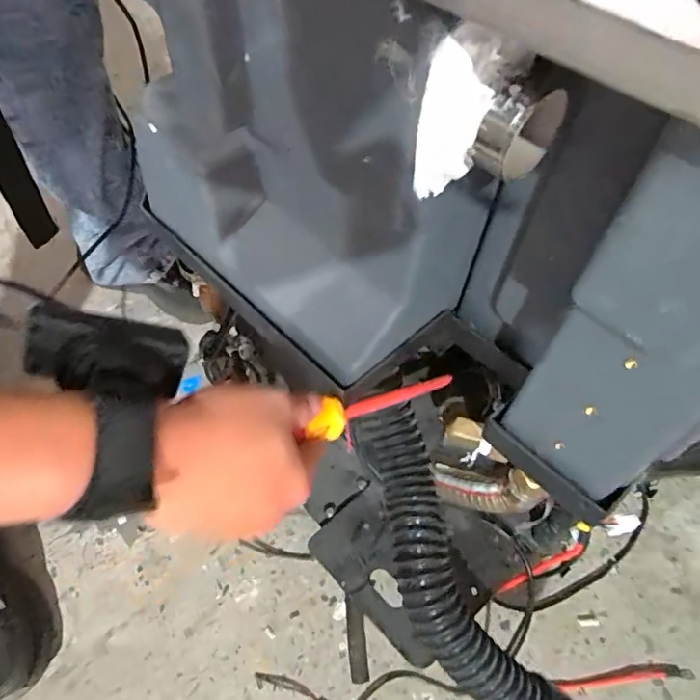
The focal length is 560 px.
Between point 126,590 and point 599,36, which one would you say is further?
point 126,590

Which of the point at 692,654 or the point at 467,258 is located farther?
the point at 692,654

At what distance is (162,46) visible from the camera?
4.023 feet

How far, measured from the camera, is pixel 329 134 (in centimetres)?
25.8

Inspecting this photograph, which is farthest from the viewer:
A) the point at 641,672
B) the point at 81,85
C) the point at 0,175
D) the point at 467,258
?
the point at 641,672

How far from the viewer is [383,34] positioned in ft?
0.681

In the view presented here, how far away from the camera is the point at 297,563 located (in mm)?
649

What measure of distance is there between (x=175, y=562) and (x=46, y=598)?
0.482 ft

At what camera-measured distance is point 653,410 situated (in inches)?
10.01

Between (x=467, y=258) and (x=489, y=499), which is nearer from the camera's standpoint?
(x=467, y=258)

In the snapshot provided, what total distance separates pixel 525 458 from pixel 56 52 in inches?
20.31

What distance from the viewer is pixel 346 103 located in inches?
9.36

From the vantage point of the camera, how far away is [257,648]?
0.591 m

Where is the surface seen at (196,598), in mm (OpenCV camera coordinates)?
(-179, 289, 620)

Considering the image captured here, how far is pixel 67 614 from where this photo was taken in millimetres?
599

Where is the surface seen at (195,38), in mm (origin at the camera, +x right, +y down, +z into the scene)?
(-72, -143, 260)

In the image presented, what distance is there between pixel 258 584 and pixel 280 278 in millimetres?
423

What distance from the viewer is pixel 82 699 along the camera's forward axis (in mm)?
551

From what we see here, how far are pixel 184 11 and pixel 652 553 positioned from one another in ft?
2.429

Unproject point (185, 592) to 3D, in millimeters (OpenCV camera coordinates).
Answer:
(-192, 284, 623)

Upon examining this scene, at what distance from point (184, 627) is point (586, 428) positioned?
1.694ft

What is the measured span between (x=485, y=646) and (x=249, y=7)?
1.408ft

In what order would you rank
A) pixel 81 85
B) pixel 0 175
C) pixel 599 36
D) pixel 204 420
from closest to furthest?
pixel 599 36
pixel 204 420
pixel 0 175
pixel 81 85
